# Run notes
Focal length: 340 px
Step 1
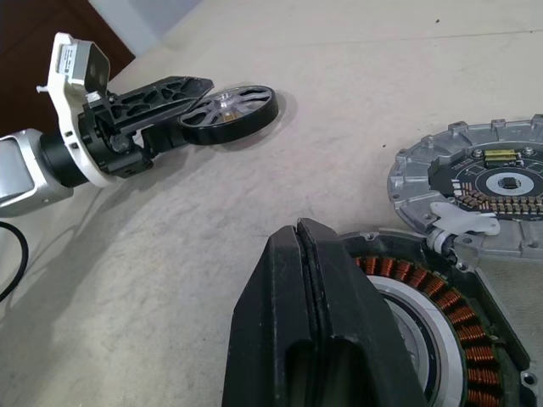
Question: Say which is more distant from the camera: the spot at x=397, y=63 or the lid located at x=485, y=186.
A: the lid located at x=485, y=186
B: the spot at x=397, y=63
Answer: B

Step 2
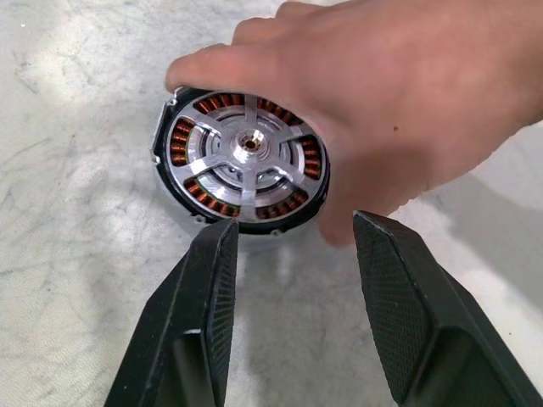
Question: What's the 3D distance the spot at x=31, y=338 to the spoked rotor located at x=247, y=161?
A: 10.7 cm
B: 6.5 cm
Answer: A

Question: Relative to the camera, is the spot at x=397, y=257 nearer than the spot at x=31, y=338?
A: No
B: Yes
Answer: B

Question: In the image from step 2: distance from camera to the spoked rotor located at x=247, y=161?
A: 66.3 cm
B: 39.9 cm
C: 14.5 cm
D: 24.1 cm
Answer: C

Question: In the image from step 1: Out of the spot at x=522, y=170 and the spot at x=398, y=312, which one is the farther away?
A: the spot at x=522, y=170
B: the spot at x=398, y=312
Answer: A

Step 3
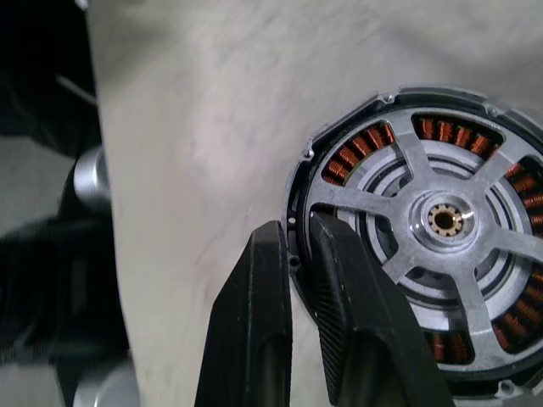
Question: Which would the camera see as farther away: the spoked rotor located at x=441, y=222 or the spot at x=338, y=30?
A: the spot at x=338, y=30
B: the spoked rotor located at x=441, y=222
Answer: A

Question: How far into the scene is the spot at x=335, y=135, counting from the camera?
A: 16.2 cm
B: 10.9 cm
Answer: B

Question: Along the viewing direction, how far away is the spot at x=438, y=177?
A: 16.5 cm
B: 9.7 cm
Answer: B

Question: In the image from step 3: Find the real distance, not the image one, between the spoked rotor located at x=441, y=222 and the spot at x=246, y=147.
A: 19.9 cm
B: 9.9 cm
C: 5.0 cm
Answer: B

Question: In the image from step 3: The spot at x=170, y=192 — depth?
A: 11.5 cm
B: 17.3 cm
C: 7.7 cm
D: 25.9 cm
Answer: B

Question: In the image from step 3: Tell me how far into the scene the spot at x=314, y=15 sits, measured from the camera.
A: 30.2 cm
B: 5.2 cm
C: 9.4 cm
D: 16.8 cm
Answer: D

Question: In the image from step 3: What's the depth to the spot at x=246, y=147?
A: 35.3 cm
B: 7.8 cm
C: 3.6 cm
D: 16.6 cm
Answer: D

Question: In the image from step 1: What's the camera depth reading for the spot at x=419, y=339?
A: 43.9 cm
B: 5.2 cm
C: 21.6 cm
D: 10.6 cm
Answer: D

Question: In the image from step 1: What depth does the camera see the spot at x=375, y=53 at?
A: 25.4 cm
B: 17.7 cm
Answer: A

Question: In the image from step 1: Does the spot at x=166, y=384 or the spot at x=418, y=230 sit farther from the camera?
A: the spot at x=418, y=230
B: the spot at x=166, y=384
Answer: B

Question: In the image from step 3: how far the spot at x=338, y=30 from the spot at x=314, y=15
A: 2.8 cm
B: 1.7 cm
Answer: B

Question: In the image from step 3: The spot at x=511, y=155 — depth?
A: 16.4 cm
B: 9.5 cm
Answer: B

